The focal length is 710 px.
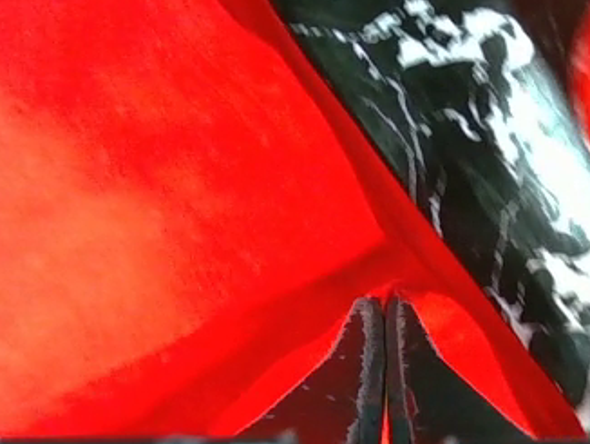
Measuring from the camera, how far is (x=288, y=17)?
17.1 centimetres

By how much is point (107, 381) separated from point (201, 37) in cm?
10.4

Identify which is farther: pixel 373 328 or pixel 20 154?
pixel 20 154

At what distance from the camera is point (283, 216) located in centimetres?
18.6

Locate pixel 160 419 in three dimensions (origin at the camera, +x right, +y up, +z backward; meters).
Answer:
(-0.039, -0.058, -0.215)

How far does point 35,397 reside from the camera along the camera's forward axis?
0.220 metres

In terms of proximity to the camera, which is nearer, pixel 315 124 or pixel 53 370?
pixel 315 124

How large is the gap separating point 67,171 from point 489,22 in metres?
0.112

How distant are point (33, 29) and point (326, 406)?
0.426 ft

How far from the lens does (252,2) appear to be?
16.9 cm

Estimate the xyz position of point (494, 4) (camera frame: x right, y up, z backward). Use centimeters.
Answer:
(4.6, 5.1, -16.1)

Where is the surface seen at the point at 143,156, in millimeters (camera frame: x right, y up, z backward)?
(-37, 16, -185)

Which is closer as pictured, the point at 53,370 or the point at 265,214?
the point at 265,214

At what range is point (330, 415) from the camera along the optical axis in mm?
88

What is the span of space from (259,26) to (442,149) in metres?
0.053

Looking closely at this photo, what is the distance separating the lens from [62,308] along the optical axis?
20.6 cm

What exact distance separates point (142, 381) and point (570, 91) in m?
0.144

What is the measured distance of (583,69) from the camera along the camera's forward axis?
0.094 metres

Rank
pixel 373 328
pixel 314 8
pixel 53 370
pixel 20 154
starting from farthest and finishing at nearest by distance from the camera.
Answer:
1. pixel 53 370
2. pixel 20 154
3. pixel 314 8
4. pixel 373 328

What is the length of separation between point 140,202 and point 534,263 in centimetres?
10.4

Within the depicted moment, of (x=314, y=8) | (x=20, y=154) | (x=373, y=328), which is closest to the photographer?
(x=373, y=328)

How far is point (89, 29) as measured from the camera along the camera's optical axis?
0.579 ft

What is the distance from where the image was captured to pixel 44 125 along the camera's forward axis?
7.33 inches
